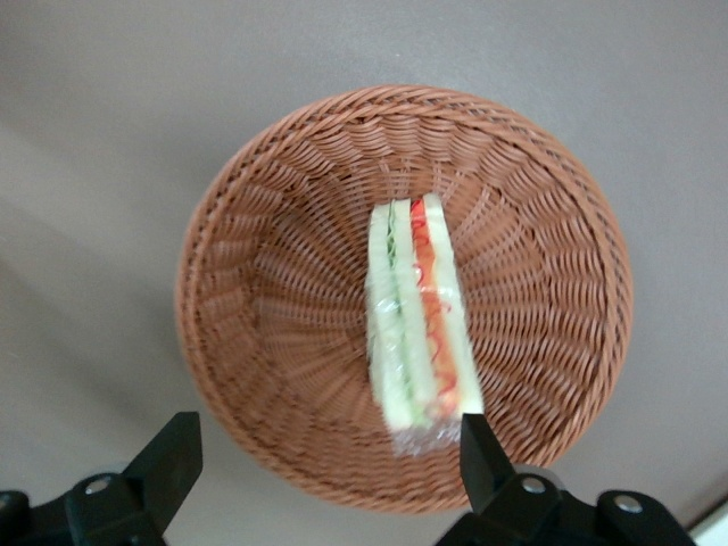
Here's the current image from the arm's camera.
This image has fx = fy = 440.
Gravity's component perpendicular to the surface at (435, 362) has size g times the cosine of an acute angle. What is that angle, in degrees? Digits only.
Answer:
51
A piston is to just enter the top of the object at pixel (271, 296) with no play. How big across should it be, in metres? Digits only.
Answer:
0.272
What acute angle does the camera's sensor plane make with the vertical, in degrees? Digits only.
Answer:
74
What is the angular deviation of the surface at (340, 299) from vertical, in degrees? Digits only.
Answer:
84
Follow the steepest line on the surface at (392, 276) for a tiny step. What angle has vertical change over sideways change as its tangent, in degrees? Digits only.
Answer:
52
